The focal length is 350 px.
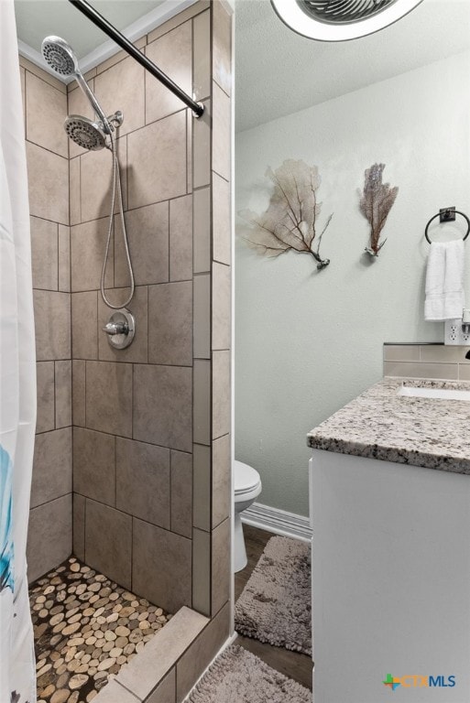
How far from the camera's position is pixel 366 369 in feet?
6.17

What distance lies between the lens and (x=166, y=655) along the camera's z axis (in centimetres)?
108

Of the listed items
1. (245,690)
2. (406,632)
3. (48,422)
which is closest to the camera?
(406,632)

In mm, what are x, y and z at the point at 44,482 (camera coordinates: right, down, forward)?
(-860, 593, 1565)

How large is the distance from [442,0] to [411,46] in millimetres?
212

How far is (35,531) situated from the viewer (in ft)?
5.00

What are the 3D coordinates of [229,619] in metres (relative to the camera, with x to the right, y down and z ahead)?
(-0.02, 1.03, 1.34)

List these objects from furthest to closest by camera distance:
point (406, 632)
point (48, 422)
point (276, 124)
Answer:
point (276, 124), point (48, 422), point (406, 632)

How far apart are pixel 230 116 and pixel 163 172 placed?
31 cm

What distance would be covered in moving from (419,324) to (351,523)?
4.15 ft

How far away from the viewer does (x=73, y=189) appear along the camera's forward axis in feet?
5.33

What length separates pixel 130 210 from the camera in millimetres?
1409

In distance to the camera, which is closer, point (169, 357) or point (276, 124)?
point (169, 357)

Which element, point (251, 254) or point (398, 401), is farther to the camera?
point (251, 254)

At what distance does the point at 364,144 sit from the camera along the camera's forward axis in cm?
185

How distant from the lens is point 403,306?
1.78m

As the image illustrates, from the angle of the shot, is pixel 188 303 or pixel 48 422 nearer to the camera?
pixel 188 303

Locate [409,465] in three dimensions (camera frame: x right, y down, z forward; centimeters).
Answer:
(37, 24, 74)

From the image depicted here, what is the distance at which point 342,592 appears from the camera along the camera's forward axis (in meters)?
0.83

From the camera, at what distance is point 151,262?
135 cm

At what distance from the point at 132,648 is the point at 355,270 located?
191 centimetres

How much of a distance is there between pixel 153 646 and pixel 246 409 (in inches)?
52.0

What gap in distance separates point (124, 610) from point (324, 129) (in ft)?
8.29
